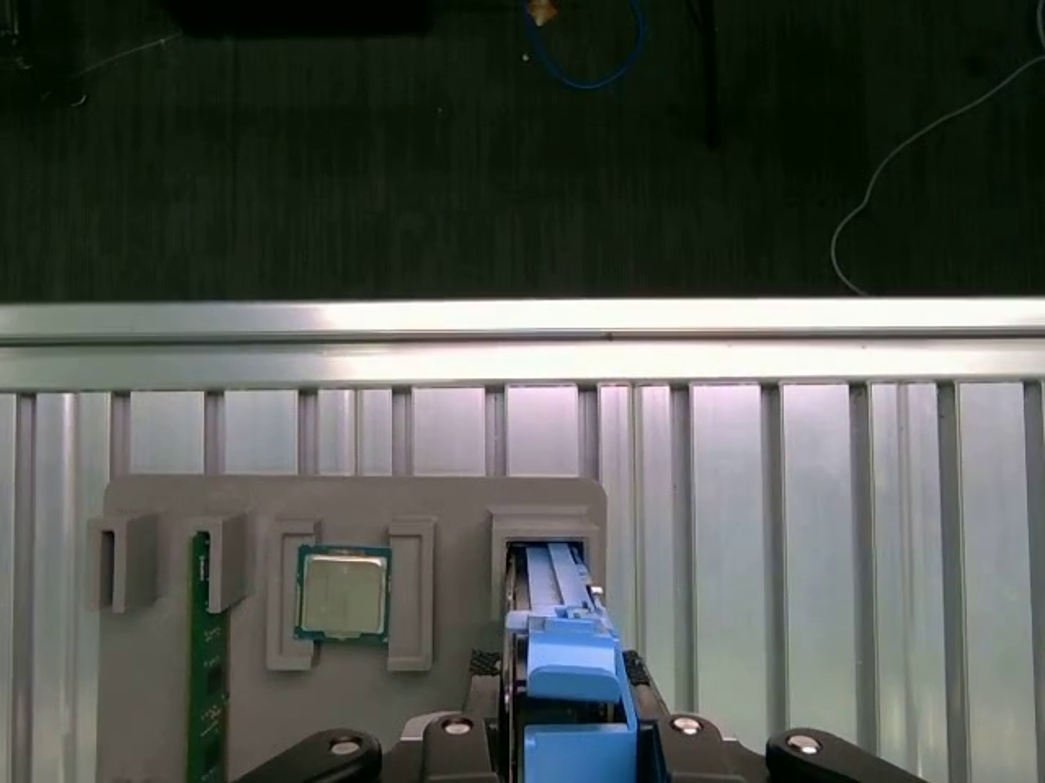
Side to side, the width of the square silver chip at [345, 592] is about 1.4 inches.
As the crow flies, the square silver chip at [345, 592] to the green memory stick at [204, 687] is 2.5 inches.
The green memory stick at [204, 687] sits 9.5 inches from the camera.
